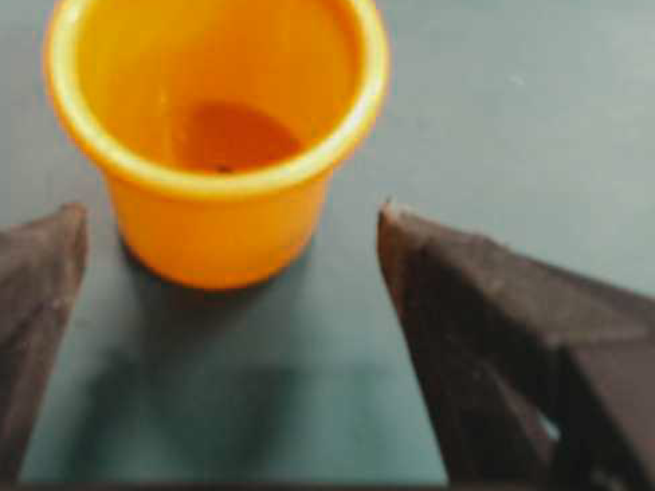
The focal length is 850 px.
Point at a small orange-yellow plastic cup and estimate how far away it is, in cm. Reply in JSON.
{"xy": [216, 94], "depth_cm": 18.4}
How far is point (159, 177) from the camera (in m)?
0.129
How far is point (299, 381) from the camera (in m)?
0.173
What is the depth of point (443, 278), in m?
0.120
